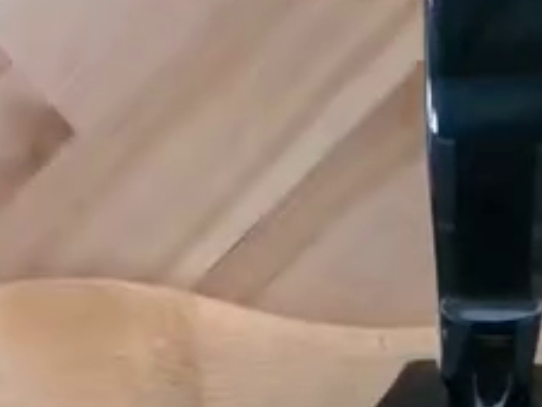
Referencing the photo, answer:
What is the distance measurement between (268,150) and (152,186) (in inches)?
1.12

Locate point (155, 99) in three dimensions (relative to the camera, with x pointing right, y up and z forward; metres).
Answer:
(-0.025, 0.023, 0.188)

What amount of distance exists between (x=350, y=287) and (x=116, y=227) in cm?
5.7

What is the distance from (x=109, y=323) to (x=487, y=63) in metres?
0.129

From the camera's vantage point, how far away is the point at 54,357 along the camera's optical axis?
189 mm

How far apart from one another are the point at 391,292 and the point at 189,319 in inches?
1.78

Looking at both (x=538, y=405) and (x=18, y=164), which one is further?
(x=18, y=164)

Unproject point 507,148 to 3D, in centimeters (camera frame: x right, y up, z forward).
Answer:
(2.4, 0.6, 7.8)

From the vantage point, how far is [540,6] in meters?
0.071

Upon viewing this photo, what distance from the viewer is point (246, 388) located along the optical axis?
17.2 cm

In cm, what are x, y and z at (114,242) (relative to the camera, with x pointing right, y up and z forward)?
(-3.5, -0.9, 19.0)

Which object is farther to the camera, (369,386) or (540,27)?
(369,386)

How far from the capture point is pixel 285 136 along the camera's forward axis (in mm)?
180

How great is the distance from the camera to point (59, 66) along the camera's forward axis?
0.194 m

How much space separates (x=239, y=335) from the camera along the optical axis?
0.569 feet

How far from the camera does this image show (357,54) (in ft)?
0.577

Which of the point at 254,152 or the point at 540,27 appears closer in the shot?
the point at 540,27

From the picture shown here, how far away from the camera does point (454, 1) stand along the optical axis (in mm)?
73

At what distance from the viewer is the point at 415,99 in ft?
0.566

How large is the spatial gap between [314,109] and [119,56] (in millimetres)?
47

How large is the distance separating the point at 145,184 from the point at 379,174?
0.178ft
